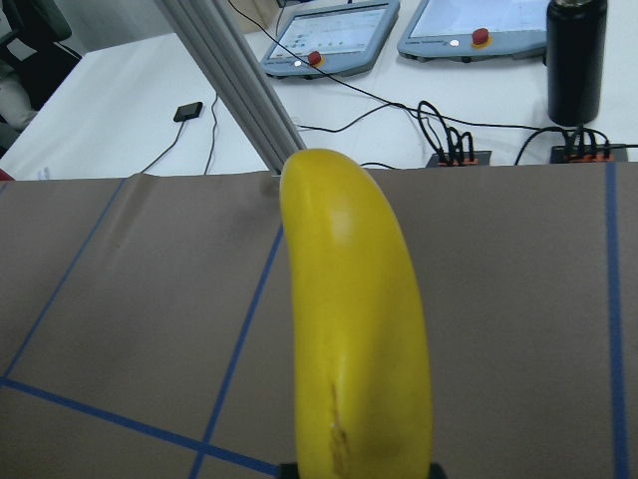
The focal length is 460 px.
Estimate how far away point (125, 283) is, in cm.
71.6
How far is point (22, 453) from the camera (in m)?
0.604
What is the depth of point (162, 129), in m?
1.152
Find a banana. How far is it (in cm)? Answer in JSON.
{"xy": [362, 363], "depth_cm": 12.5}
